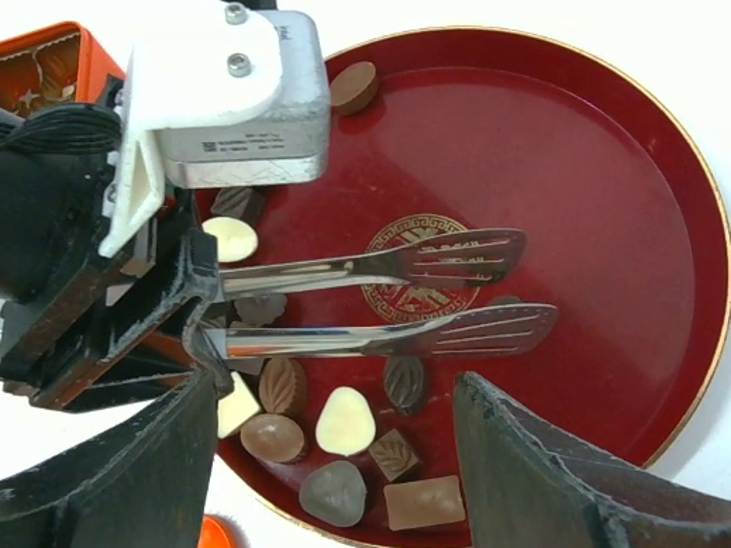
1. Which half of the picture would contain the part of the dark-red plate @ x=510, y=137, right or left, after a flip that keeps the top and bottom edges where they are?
Left.
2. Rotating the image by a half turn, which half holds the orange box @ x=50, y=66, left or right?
Right.
